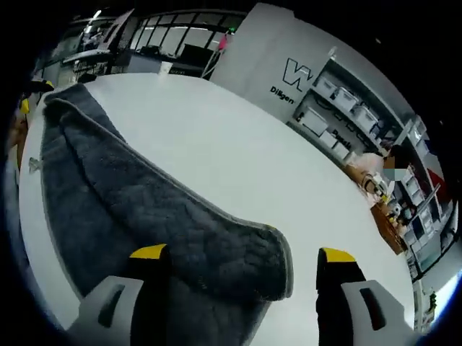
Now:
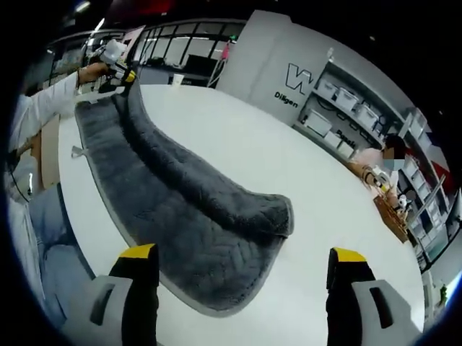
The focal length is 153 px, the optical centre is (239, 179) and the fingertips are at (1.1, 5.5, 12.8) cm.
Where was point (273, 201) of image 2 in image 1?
[265, 240]
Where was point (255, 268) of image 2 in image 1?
[234, 338]
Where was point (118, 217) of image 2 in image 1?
[65, 264]
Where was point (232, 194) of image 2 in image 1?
[204, 240]
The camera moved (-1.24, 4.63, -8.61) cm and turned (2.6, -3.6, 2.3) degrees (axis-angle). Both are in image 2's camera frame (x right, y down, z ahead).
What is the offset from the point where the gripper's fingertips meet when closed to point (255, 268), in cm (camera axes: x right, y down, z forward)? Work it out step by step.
In image 1: (234, 338)
Lens distortion: too large to triangulate
Depth by eye ≈ 16.4 cm
Right of the camera ≈ 2.0 cm
Down from the camera ≈ 10.9 cm
From the fingertips = (right, down, depth) − fingertips = (2.0, 10.9, 16.4) − (1.1, 5.5, 12.8) = (0.9, 5.4, 3.6) cm
Between the fingers? no
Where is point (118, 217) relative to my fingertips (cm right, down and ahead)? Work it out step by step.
In image 1: (65, 264)
Lens distortion: too large to triangulate
Depth by eye ≈ 14.0 cm
Right of the camera ≈ -14.7 cm
Down from the camera ≈ 4.6 cm
From the fingertips = (right, down, depth) − fingertips = (-14.7, 4.6, 14.0) − (1.1, 5.5, 12.8) = (-15.8, -0.9, 1.2) cm
Between the fingers? no
